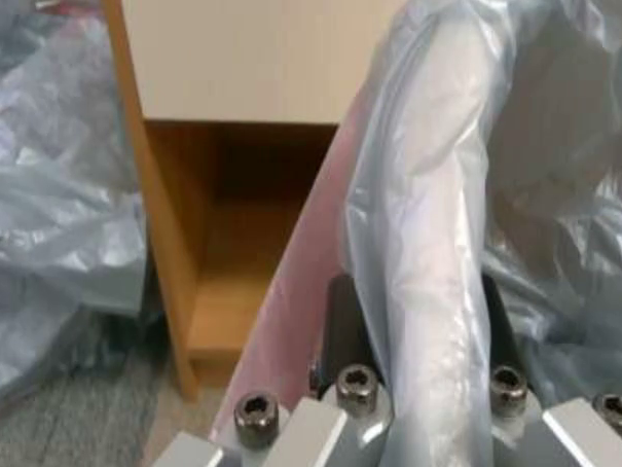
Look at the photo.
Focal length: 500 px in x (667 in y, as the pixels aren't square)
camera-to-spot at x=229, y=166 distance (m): 0.698
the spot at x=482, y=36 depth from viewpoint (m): 0.114
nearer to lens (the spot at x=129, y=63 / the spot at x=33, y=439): spot at x=129, y=63
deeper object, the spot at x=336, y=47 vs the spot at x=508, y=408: spot at x=336, y=47
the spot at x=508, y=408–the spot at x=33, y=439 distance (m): 0.578
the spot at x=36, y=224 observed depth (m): 0.458
